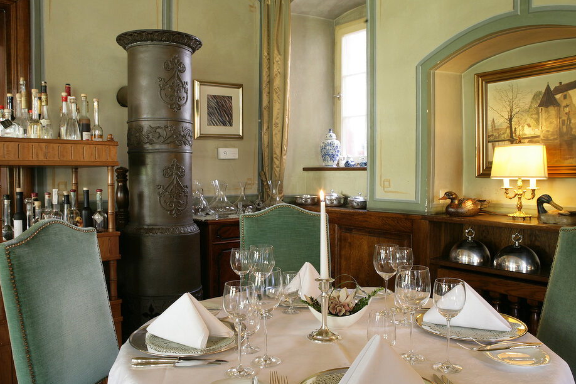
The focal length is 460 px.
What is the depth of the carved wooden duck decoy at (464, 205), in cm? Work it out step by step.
Edge pixels: (439, 198), (481, 209)
Real span ≈ 26.0 cm
Span in pixels = √((481 − 439)² + (209 − 198)²) = 43 px
Depth = focal length × real span ÷ span in pixels = 460 × 26.0 ÷ 43 = 278.1 cm
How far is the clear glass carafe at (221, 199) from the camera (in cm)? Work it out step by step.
Edge pixels: (218, 180), (218, 218)
Real span ≈ 32.5 cm
Span in pixels = 218 − 180 = 38 px
Depth = focal length × real span ÷ span in pixels = 460 × 32.5 ÷ 38 = 393.4 cm
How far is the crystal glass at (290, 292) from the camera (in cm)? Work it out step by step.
Edge pixels: (291, 271), (291, 314)
Real span ≈ 12.9 cm
Span in pixels = 314 − 271 = 43 px
Depth = focal length × real span ÷ span in pixels = 460 × 12.9 ÷ 43 = 138.0 cm
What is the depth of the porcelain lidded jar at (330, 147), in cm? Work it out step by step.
Edge pixels: (330, 128), (328, 166)
Real span ≈ 32.7 cm
Span in pixels = √((330 − 328)² + (166 − 128)²) = 38 px
Depth = focal length × real span ÷ span in pixels = 460 × 32.7 ÷ 38 = 395.8 cm
